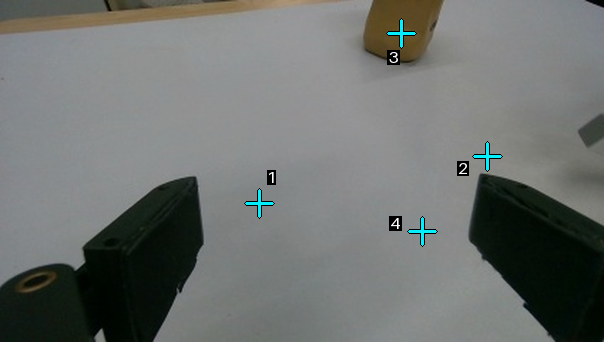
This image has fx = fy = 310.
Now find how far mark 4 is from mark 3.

7.9 inches.

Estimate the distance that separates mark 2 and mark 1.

6.7 inches.

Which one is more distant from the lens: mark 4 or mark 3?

Mark 3.

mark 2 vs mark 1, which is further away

Mark 2.

